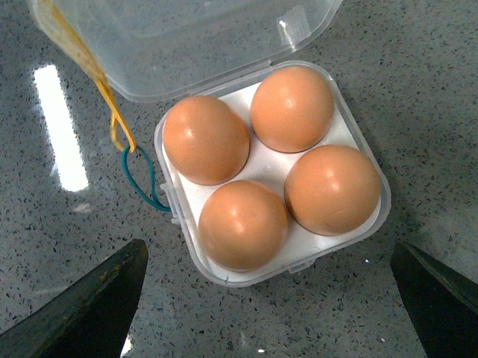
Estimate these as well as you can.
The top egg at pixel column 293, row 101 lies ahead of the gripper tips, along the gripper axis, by 55 millimetres.
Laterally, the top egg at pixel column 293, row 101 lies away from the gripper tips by 15 millimetres right.
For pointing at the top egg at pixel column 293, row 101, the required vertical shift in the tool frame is up.
